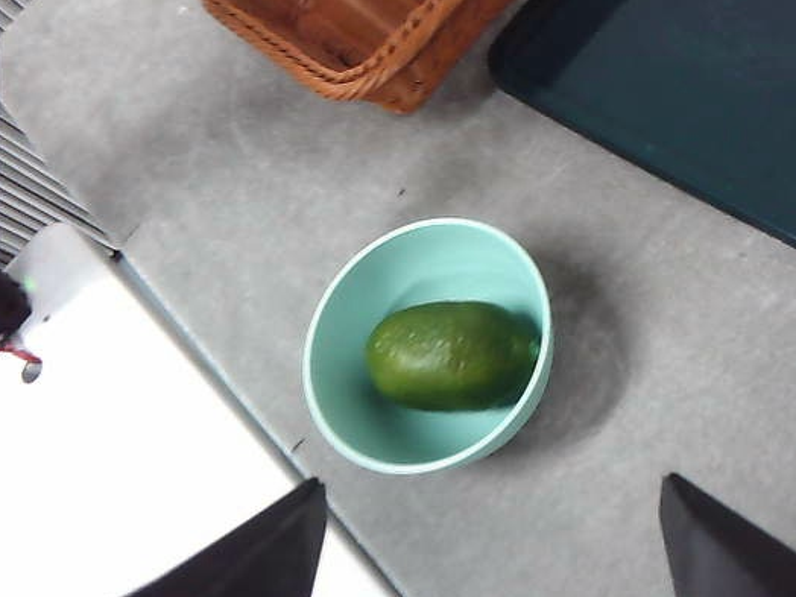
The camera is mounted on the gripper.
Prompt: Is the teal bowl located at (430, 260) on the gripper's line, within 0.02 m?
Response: Nope.

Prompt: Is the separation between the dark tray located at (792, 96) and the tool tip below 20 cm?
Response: Nope.

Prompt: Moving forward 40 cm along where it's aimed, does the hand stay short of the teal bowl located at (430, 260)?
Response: Nope.

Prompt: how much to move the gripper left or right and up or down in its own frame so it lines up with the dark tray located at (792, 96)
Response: 0.146 m to the right, then 0.059 m up.

